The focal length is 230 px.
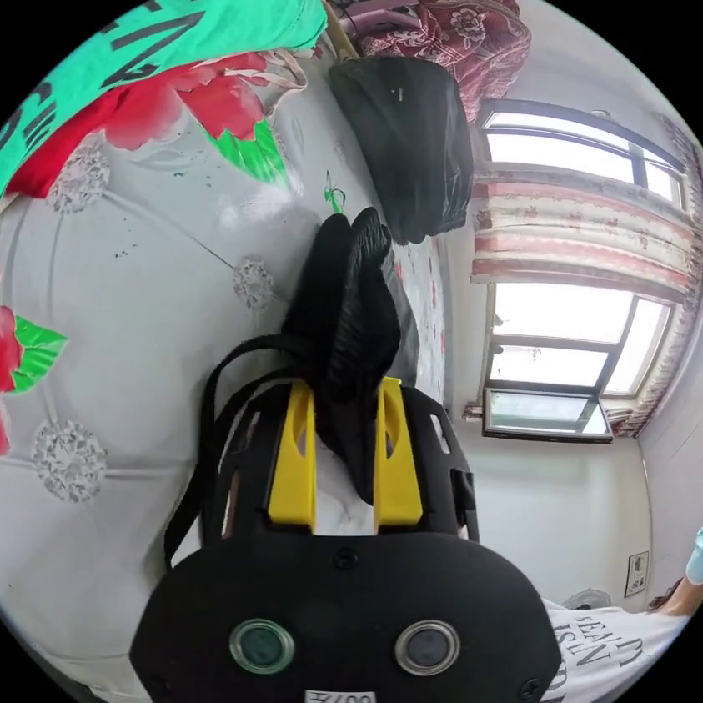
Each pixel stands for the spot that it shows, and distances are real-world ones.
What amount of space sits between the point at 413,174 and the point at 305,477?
0.364m

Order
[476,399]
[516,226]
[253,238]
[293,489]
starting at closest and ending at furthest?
[293,489], [253,238], [516,226], [476,399]

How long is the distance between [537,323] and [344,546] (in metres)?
2.182

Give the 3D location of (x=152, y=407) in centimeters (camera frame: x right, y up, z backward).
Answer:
(-8.2, -2.0, -7.3)

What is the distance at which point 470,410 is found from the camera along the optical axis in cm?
197.7

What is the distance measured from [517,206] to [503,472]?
85.53 inches

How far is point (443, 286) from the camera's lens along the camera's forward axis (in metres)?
1.409

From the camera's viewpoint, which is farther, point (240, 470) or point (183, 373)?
point (183, 373)

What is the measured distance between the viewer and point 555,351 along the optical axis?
1.617 meters

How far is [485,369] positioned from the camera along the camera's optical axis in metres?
1.834

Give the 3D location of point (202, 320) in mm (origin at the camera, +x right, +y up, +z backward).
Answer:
(-69, 16, -97)

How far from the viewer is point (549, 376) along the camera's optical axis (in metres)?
1.773

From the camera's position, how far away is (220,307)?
4.17 inches

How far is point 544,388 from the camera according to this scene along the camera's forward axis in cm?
181.5

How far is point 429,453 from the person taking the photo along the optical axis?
7.6 cm

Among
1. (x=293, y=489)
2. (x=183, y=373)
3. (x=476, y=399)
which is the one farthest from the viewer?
(x=476, y=399)

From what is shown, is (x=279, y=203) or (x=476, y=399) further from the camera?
(x=476, y=399)

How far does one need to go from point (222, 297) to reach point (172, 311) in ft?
0.092

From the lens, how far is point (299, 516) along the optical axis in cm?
5.6

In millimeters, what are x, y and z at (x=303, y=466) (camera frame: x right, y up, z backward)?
(-16, -38, -71)

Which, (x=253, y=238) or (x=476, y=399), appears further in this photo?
(x=476, y=399)

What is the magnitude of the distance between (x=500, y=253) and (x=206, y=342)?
1.662 metres

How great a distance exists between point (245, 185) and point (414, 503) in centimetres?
17.3
